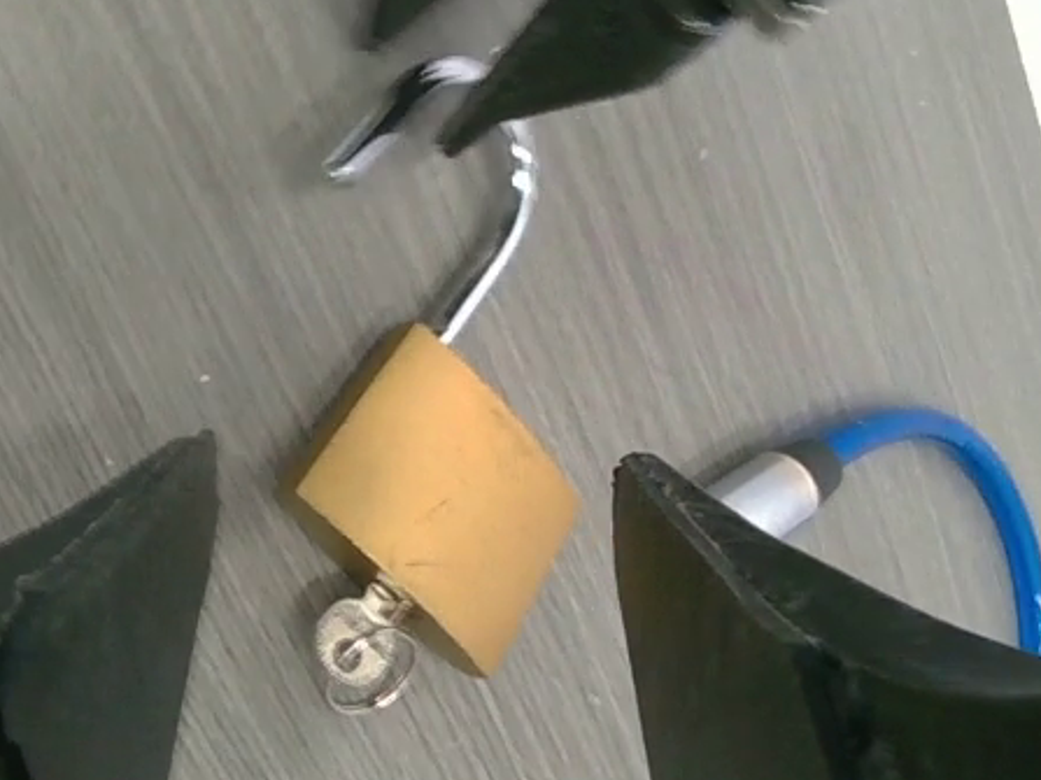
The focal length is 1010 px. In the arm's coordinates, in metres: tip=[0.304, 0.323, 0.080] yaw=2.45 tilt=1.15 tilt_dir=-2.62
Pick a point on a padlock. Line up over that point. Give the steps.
Padlock: pixel (434, 494)
Going straight down, the gripper lands at: (195, 473)
Gap right in the picture ~ 0.049 m
Gap up in the picture ~ -0.004 m
Picture right, in the arm's axes = (cos(yaw), sin(yaw)) = (cos(2.45), sin(2.45)) = (-0.770, 0.638)
Picture up, in the arm's axes = (-sin(yaw), cos(yaw)) = (-0.638, -0.770)
Move = gap right * picture right + gap up * picture up = 0.049 * (-0.770, 0.638) + (-0.004) * (-0.638, -0.770) = (-0.035, 0.034) m
Target = tip + move = (0.304, 0.323) + (-0.035, 0.034) = (0.269, 0.357) m
Length of the move = sqrt((-0.035)**2 + 0.034**2) = 0.049 m
Lined up before moving (within 0.02 m)? 0.049 >= 0.02, so no
